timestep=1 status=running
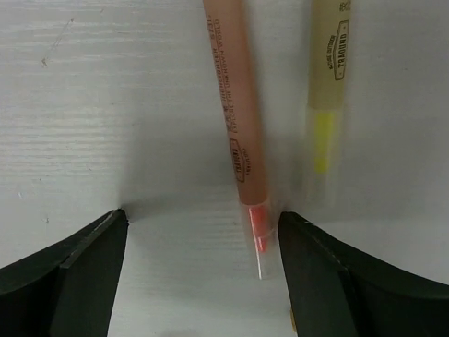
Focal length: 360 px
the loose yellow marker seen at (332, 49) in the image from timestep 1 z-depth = 0.11 m.
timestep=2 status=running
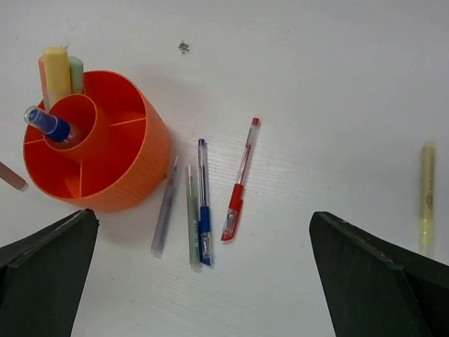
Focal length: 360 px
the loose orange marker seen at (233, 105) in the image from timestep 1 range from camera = 0.12 m.
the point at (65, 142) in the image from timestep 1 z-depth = 0.13 m.
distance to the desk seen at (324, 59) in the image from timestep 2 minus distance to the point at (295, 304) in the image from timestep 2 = 0.08 m.
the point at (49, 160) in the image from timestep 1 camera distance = 0.13 m.
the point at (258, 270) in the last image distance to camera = 0.38 m.
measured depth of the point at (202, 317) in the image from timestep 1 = 0.18 m.
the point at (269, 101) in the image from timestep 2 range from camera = 0.44 m.
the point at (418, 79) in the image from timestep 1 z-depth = 0.12 m.
